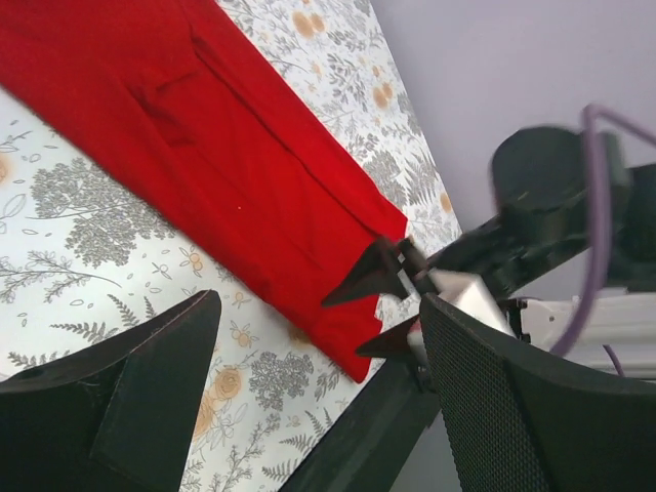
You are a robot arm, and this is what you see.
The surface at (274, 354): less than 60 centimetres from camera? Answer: Yes.
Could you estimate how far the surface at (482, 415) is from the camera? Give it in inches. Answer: 3.5
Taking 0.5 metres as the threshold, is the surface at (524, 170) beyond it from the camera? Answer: No.
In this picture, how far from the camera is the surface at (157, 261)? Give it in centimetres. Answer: 34.4
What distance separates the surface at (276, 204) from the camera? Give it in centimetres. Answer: 45.0
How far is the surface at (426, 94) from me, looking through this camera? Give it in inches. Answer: 30.6
